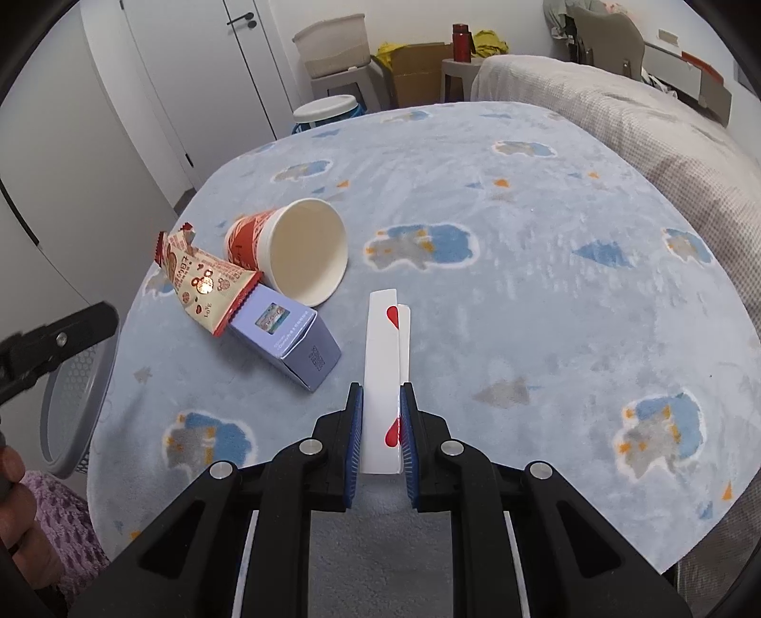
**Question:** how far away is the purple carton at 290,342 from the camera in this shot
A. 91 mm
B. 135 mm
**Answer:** B. 135 mm

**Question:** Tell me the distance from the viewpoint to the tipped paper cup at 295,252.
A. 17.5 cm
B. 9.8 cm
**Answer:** A. 17.5 cm

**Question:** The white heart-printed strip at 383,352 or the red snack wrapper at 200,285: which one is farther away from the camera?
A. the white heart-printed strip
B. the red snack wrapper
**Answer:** B. the red snack wrapper

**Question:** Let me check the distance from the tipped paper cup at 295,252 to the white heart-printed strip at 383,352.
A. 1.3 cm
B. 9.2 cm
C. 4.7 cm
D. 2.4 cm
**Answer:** B. 9.2 cm

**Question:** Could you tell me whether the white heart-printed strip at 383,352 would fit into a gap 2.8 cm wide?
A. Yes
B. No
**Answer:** A. Yes

